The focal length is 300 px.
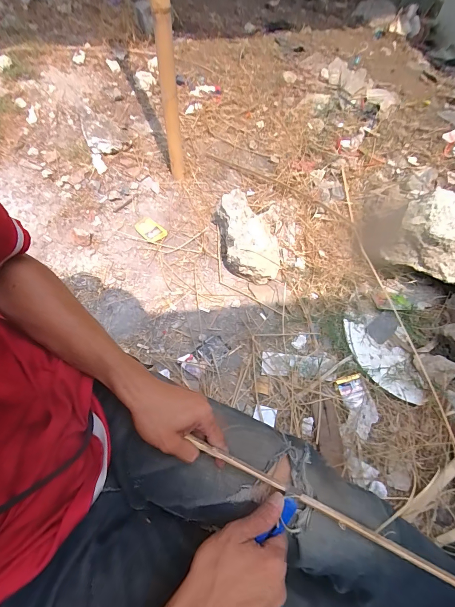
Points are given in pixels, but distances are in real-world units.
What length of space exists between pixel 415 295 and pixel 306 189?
0.513 metres

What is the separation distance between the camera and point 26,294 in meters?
0.365

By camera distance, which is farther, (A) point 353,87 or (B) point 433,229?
(A) point 353,87

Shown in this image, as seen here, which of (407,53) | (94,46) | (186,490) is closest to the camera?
(186,490)

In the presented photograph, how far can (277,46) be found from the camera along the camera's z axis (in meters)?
1.473

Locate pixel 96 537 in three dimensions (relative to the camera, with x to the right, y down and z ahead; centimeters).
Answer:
(-15.1, 27.0, 35.1)

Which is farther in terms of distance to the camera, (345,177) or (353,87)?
(353,87)

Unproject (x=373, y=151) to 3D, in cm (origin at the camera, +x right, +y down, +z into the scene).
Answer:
(56.0, -58.6, 117.2)

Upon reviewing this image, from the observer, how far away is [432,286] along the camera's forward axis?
2.915 feet

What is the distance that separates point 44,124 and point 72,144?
16.4 cm

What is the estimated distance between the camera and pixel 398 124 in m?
1.248

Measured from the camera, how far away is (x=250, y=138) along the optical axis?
120.1 cm

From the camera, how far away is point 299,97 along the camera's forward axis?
1.390 metres

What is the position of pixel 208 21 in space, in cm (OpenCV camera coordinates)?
(-9.6, -143.0, 154.6)

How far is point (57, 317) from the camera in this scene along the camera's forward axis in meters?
0.367

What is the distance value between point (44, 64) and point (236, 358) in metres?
1.428

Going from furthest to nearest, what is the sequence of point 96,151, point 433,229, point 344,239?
point 96,151
point 344,239
point 433,229

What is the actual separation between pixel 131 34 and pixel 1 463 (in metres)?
1.739

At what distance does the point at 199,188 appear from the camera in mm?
1082

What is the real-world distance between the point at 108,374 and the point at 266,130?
1.197 meters

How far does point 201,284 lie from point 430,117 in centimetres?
129.7

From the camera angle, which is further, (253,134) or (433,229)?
(253,134)

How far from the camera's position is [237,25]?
149.7cm
